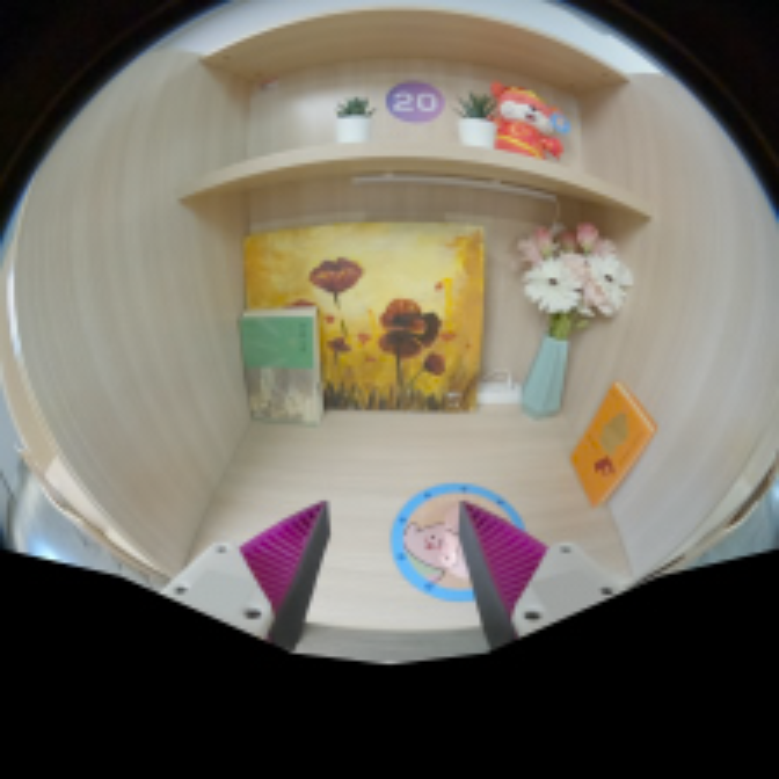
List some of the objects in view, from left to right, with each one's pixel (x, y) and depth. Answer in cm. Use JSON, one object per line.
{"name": "green book", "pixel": [279, 346], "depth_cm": 58.3}
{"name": "yellow flower painting", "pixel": [401, 304], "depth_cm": 57.7}
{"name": "round blue coaster", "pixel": [412, 568], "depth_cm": 38.1}
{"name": "white power strip", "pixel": [495, 391], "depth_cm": 69.5}
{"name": "white and pink flower", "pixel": [530, 252], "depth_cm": 48.6}
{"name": "light blue vase", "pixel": [544, 380], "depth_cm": 57.8}
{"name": "white and pink flower", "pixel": [544, 241], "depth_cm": 44.6}
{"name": "white and pink flower", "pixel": [551, 286], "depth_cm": 45.2}
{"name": "white and pink flower", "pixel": [568, 241], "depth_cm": 45.2}
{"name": "small potted plant", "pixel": [572, 276], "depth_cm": 42.4}
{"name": "white and pink flower", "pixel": [579, 266], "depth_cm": 41.4}
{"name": "white and pink flower", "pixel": [589, 234], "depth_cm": 38.8}
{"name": "white and pink flower", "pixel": [592, 297], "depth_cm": 42.0}
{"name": "white and pink flower", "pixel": [610, 276], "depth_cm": 40.6}
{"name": "orange book", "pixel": [620, 429], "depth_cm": 39.2}

